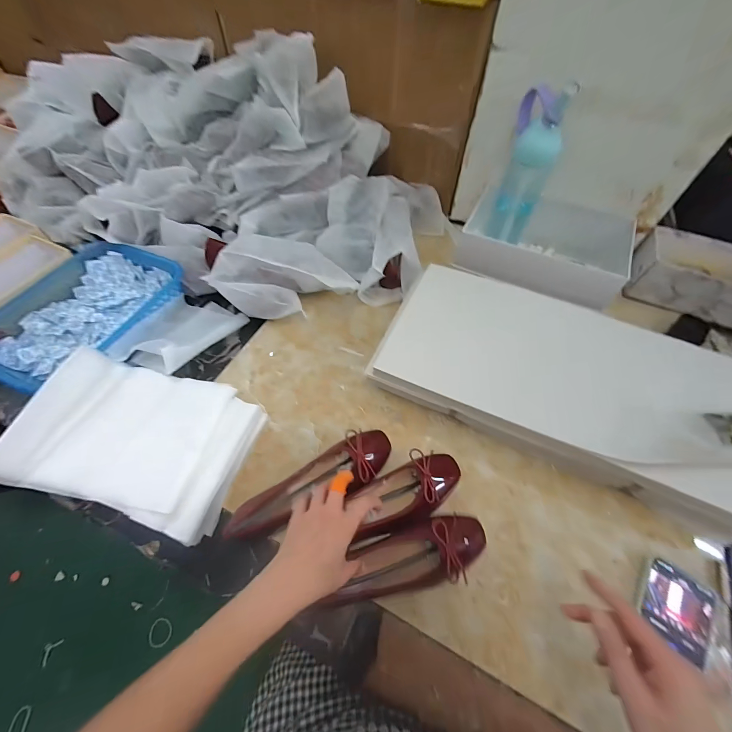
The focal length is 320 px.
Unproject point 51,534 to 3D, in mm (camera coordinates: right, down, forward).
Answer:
(-1074, 574, 1109)

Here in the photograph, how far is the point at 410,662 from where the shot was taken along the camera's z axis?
386 millimetres

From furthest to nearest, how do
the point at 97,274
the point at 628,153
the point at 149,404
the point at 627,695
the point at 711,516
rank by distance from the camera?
the point at 97,274 > the point at 628,153 > the point at 149,404 > the point at 711,516 > the point at 627,695

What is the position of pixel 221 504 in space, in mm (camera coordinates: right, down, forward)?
(-208, 200, 467)

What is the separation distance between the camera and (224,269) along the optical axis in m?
0.60

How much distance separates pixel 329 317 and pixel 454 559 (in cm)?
45.6

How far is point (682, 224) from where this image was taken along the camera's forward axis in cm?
70.6

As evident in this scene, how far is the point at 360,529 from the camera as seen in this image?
1.287 ft

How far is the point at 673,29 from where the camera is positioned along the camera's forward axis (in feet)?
1.55

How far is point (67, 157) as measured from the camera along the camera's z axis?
2.521 ft

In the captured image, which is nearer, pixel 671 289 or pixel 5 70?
pixel 671 289

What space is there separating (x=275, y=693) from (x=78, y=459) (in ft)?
1.44

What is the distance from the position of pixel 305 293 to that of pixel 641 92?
0.67m

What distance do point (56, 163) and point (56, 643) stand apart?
1333mm

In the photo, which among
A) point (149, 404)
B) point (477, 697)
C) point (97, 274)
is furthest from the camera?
point (97, 274)

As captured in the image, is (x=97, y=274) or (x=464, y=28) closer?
(x=464, y=28)

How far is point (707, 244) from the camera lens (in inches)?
24.89

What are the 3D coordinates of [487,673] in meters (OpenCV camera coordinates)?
(0.142, 0.358, 0.378)

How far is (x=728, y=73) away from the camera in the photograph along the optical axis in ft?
1.50

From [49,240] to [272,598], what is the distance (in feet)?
2.92

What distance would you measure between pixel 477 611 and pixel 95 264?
0.94 meters

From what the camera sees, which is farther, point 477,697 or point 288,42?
point 288,42

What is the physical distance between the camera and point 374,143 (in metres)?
0.72
